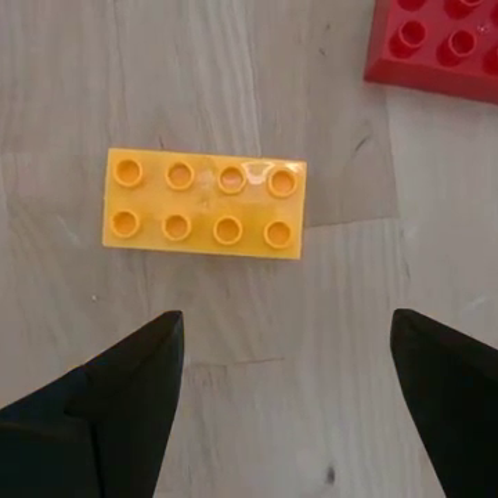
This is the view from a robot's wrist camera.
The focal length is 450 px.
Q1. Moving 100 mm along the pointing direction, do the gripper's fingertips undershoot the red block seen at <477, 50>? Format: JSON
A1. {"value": false}

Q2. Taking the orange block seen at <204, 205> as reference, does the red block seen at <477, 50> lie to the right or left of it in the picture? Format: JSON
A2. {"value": "right"}

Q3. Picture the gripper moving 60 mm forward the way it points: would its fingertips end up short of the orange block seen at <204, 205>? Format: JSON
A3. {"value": false}

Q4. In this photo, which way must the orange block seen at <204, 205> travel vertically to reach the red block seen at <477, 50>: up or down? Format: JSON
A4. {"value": "up"}

